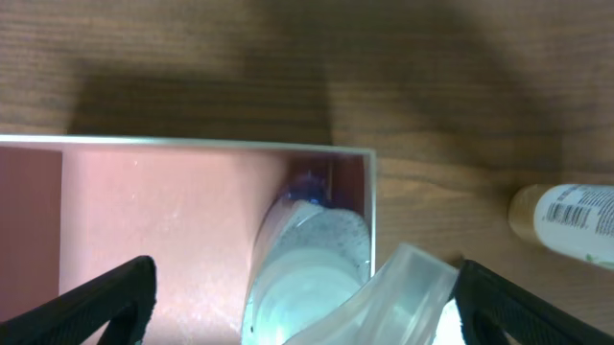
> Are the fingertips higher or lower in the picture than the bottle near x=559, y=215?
Lower.
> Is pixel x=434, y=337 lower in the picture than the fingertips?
Yes.
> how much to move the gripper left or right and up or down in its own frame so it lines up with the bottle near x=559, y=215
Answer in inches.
6.5 inches to the right and 1.5 inches down.
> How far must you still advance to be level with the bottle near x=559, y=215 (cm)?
Around 10.0 centimeters.
